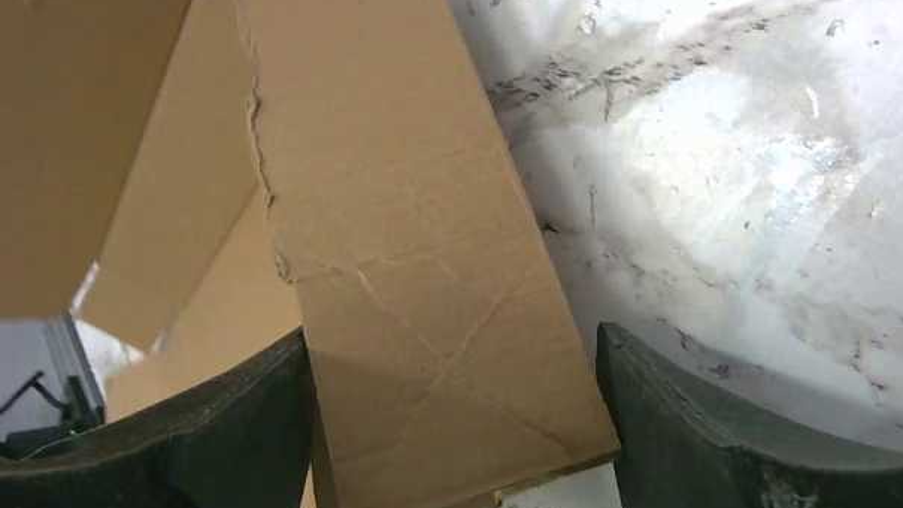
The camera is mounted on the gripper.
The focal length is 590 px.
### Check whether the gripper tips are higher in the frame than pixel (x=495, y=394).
yes

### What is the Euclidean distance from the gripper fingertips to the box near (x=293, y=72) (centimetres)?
8.4 centimetres

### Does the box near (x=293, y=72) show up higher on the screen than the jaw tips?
yes

